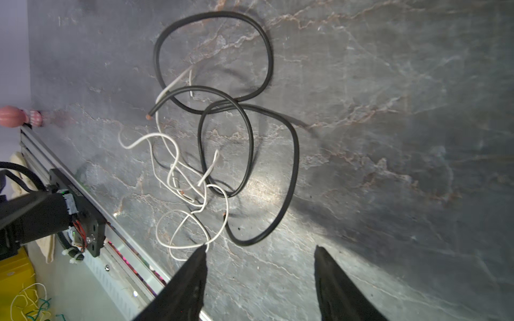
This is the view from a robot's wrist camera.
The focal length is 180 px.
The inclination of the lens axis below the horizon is 60°.
